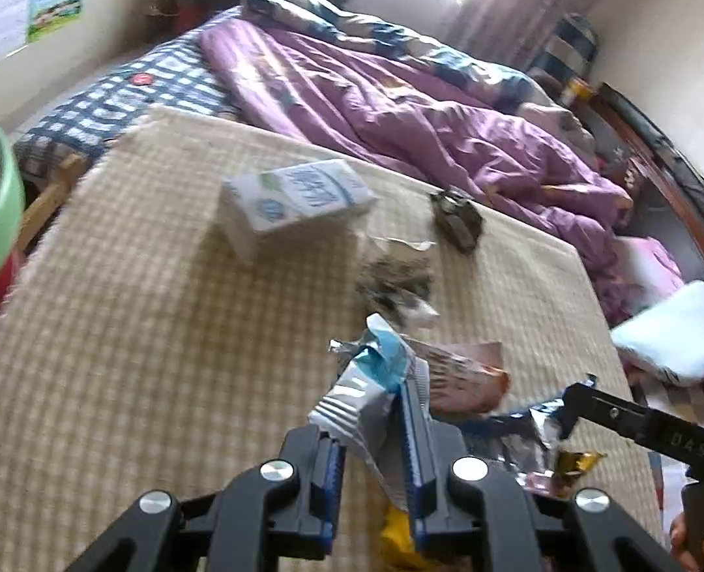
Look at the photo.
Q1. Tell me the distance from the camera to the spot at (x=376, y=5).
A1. ~2.27 meters

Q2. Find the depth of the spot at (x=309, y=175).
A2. ~0.29 meters

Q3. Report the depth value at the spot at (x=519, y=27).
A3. ~2.15 meters

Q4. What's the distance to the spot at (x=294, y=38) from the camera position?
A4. ~1.34 meters

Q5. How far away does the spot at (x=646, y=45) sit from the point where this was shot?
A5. ~1.64 meters

